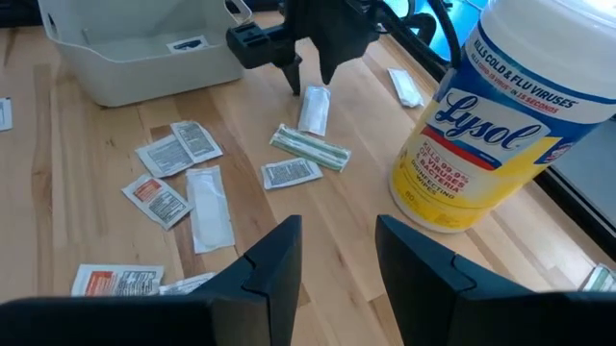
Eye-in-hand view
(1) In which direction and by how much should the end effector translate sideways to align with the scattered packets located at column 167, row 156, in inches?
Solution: 6.3 inches to the left
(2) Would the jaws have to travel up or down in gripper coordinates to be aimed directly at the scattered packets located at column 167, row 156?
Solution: down
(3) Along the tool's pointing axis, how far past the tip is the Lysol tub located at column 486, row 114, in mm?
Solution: approx. 113 millimeters
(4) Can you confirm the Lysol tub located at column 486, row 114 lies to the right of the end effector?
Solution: yes
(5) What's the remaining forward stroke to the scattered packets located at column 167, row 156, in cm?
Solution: approx. 20.5 centimeters
